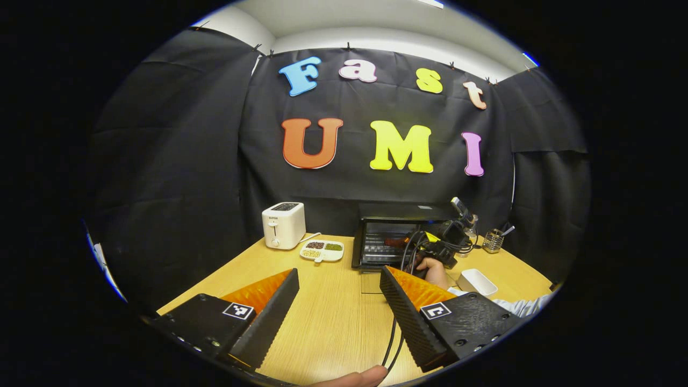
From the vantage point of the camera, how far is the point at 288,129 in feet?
2.489

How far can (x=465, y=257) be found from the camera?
478 mm

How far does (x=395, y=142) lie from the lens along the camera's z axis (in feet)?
2.522

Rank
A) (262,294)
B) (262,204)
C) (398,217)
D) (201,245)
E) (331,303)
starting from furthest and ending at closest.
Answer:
(262,204) > (201,245) > (398,217) > (331,303) > (262,294)

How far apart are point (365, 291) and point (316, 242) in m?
0.301

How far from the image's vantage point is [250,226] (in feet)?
2.740

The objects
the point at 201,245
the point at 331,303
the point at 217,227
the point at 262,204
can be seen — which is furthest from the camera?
the point at 262,204

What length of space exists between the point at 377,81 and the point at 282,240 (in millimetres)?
989

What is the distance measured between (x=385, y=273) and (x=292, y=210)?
0.495 meters

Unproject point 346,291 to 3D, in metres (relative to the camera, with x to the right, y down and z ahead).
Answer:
(0.013, 0.266, 0.365)

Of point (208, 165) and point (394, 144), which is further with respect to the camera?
point (394, 144)

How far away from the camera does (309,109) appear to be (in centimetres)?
75.5

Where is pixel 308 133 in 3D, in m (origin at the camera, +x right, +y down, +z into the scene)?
(-0.159, -0.348, 0.770)

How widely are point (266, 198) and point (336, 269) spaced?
0.556 m

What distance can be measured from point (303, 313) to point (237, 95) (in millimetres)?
996

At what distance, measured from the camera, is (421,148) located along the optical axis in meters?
0.757

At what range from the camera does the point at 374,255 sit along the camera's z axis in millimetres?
486

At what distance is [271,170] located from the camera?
780 millimetres

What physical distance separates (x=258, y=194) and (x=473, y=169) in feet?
3.848

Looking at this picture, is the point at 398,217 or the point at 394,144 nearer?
the point at 398,217

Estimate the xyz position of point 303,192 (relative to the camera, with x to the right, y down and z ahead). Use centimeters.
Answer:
(-17.8, -2.2, 79.9)

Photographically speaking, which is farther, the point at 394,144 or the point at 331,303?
the point at 394,144

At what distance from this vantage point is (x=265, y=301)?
80mm
